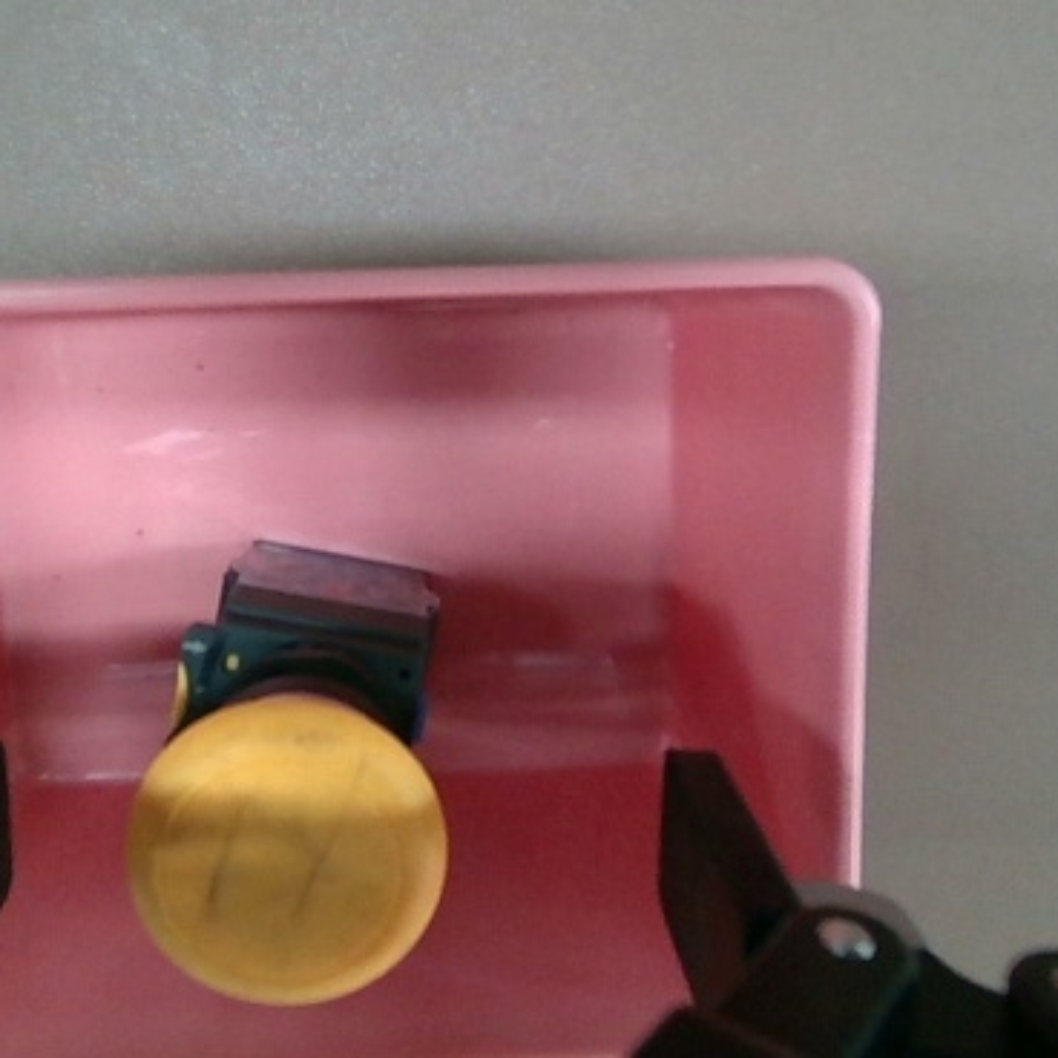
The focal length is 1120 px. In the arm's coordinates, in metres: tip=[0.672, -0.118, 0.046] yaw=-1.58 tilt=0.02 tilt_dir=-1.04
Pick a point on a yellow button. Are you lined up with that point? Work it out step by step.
Yellow button: at (288, 852)
Spot straight below the gripper: (344, 777)
Error right in the picture: about -0.005 m
Error up in the picture: about 0.007 m (measured in the arm's xy plane; from this camera angle, the point appears below the landing spot)
Picture right, in the arm's axes = (cos(yaw), sin(yaw)) = (cos(-1.58), sin(-1.58)) = (-0.009, -1.000)
Picture up, in the arm's axes = (-sin(yaw), cos(yaw)) = (1.000, -0.009)
Move = error right * picture right + error up * picture up = -0.005 * (-0.009, -1.000) + 0.007 * (1.000, -0.009) = (0.007, 0.005) m
Goal = tip + move = (0.672, -0.118) + (0.007, 0.005) = (0.679, -0.113) m
Distance to move = sqrt(0.007^2 + 0.005^2) = 0.009 m
Lined up (within 0.02 m)? 0.009 < 0.02, so yes
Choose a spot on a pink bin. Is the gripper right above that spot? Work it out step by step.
Pink bin: at (757, 484)
Spot straight below the gripper: (344, 777)
Error right in the picture: about 0.064 m
Error up in the picture: about 0.041 m
Picture right, in the arm's axes = (cos(yaw), sin(yaw)) = (cos(-1.58), sin(-1.58)) = (-0.009, -1.000)
Picture up, in the arm's axes = (-sin(yaw), cos(yaw)) = (1.000, -0.009)
Move = error right * picture right + error up * picture up = 0.064 * (-0.009, -1.000) + 0.041 * (1.000, -0.009) = (0.040, -0.064) m
Goal = tip + move = (0.672, -0.118) + (0.040, -0.064) = (0.712, -0.182) m
Distance to move = sqrt(0.040^2 + (-0.064)^2) = 0.075 m
Lined up (within 0.02 m)? 0.075 >= 0.02, so no
